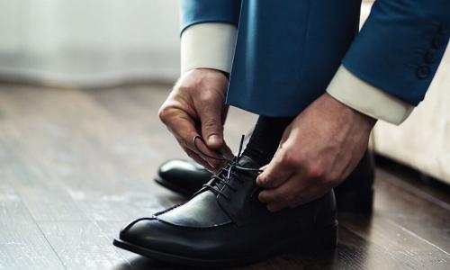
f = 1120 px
Could you figure out which of the leather shoe upper near (228, 220) and the black dress shoe near (344, 193) is farther away? Tell me briefly.
=> The black dress shoe is further away.
Teleop here, how wide is the black dress shoe near (344, 193) so I can set the jaws (m)? Tell me briefly.
=> About 0.09m, judging by the image.
I'm about to grab the leather shoe upper near (228, 220). How wide is it (m)? Tell me briefly.
=> About 0.10m across.
Tell me the distance from the camera to the dark sock near (265, 139). [m] Tell me briefly.
=> Roughly 1.39m.
what length is the black dress shoe near (344, 193)
[m] Tell me briefly.
=> My estimate is 0.32m.
How far is the black dress shoe near (344, 193) away from the leather shoe upper near (228, 220) (m)? Tell me briefly.
=> Just about 0.35m.
Can you estimate how long the leather shoe upper near (228, 220) is (m)? Tell me briefly.
=> It's about 0.26m long.
